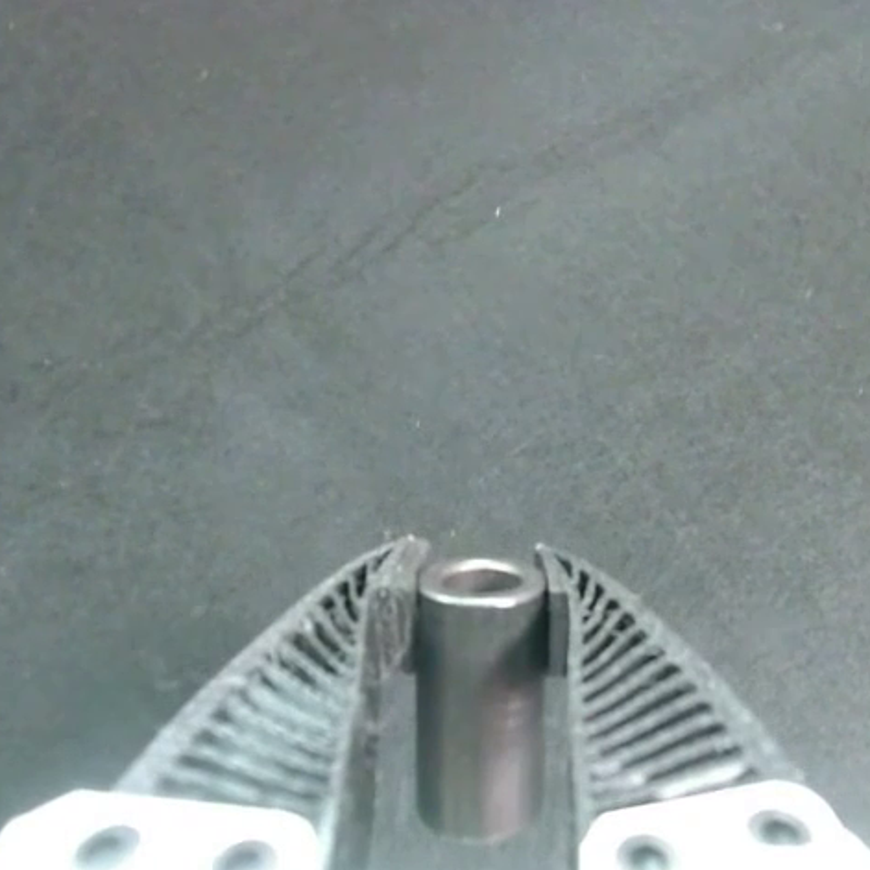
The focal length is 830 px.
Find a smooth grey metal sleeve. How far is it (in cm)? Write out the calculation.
Pixel: (481, 608)
Edges: (481, 560), (481, 839)
Apparent size = 839 − 560 = 279 px
True size ≈ 4.2 cm
Depth = focal length × true size / apparent size = 830 × 4.2 / 279 = 12.5 cm
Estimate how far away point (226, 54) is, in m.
0.27
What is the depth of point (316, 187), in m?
0.25
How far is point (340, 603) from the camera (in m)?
0.12
